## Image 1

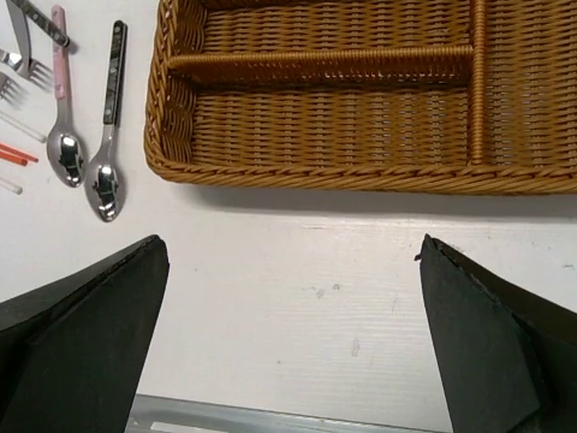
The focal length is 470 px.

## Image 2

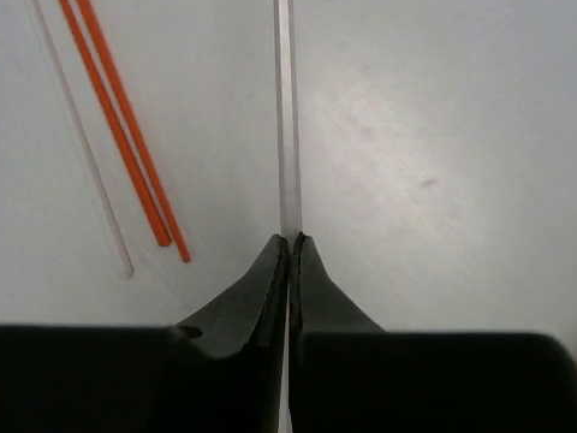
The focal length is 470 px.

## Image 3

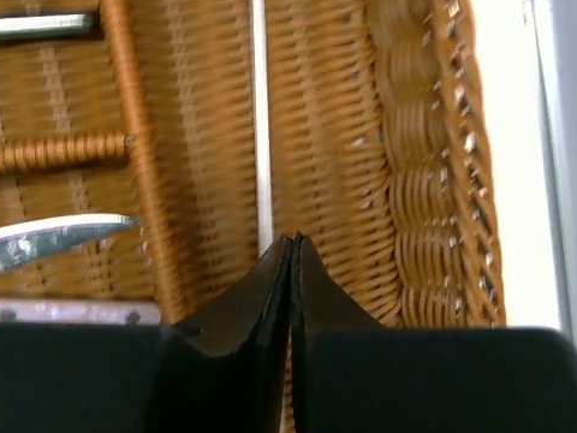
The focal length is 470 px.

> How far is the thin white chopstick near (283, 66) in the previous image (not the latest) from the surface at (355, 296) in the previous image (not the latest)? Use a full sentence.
The distance separating the thin white chopstick near (283, 66) in the previous image (not the latest) and the surface at (355, 296) in the previous image (not the latest) is roughly 13.8 centimetres.
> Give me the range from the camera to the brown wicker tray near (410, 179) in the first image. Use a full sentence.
The photo places the brown wicker tray near (410, 179) in the first image at a depth of 32.4 centimetres.
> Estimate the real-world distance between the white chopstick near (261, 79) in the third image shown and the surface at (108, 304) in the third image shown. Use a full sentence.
The direct distance between the white chopstick near (261, 79) in the third image shown and the surface at (108, 304) in the third image shown works out to 11.9 centimetres.
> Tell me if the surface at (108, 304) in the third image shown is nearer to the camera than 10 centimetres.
No.
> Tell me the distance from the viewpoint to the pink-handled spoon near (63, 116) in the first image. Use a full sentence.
Measured from the camera, the pink-handled spoon near (63, 116) in the first image is 50.9 centimetres away.
